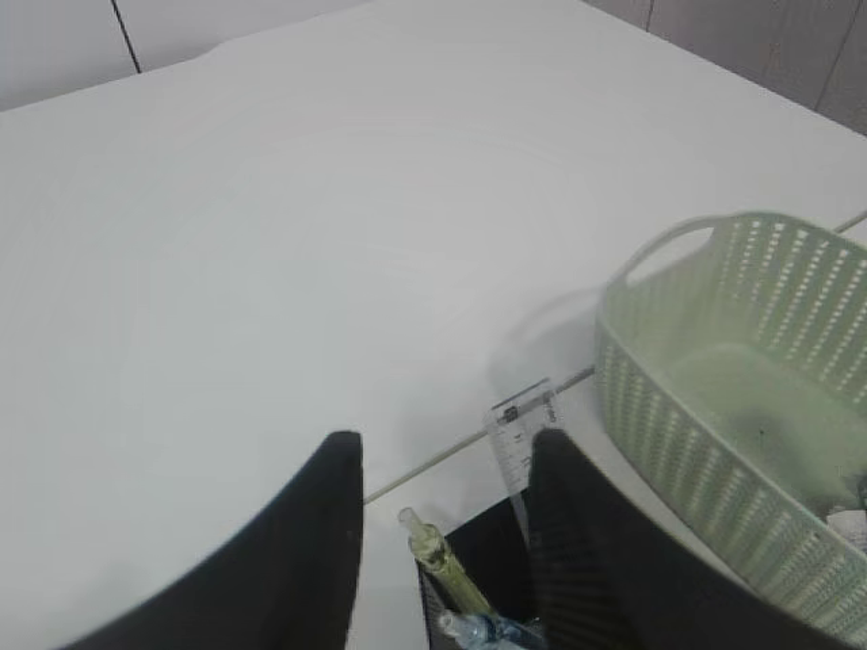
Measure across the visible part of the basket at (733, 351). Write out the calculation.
Actual size ≈ 18.8 cm
Opposite edges: (731, 217), (731, 569)
Apparent size = 569 - 217 = 352 px
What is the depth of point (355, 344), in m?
0.440
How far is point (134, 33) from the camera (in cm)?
72.5
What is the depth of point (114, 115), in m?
0.659
